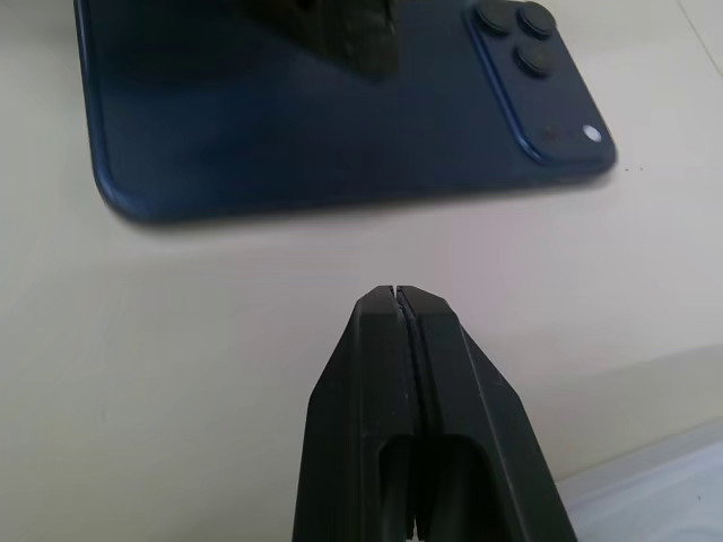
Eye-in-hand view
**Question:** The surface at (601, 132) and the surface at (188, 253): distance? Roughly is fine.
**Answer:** About 167 mm apart.

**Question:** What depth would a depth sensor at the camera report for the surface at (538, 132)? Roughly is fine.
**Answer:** Depth: 170 mm.

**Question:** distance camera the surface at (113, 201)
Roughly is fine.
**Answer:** That's 114 mm.

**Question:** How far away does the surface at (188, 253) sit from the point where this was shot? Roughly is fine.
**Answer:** 119 mm.

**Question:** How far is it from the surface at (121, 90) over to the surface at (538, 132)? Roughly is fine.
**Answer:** 143 mm

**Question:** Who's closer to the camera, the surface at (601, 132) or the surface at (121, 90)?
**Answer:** The surface at (121, 90) is closer.

